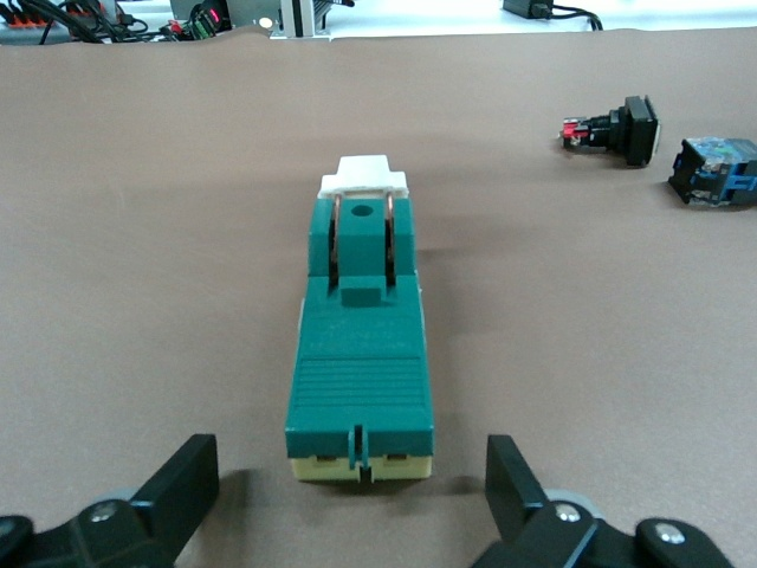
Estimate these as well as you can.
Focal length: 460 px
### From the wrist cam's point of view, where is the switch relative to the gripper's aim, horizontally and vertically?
3 mm to the right, 45 mm up

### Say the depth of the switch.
153 mm

